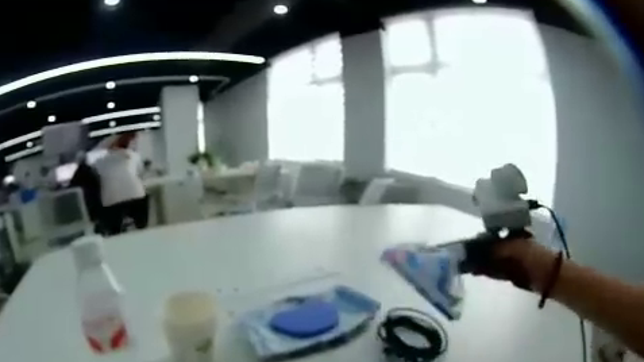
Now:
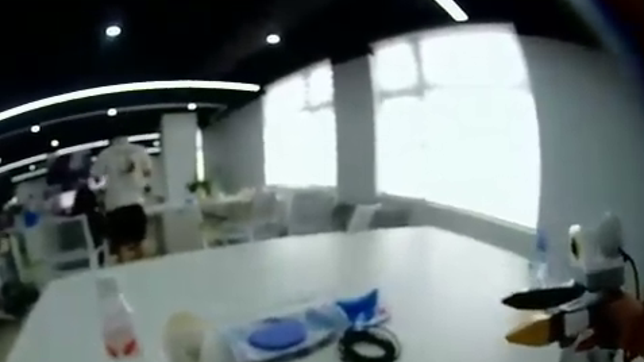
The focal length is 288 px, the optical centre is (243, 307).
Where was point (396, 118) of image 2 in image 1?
[407, 94]
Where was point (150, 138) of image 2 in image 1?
[150, 112]
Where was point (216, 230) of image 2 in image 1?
[218, 203]
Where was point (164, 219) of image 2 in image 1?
[163, 192]
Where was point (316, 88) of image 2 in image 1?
[324, 62]
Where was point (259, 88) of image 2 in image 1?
[264, 60]
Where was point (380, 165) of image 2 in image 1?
[389, 141]
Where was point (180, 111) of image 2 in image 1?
[181, 84]
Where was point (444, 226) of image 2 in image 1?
[457, 206]
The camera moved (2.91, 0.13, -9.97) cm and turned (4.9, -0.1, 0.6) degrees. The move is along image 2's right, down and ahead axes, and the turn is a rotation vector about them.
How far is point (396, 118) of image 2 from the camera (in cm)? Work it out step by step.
Same point in image 1: (407, 94)
Lens distortion: too large to triangulate
Estimated depth ≈ 204.0 cm
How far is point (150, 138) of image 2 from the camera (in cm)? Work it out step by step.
Same point in image 1: (150, 112)
Lens distortion: too large to triangulate
Estimated depth ≈ 534.1 cm
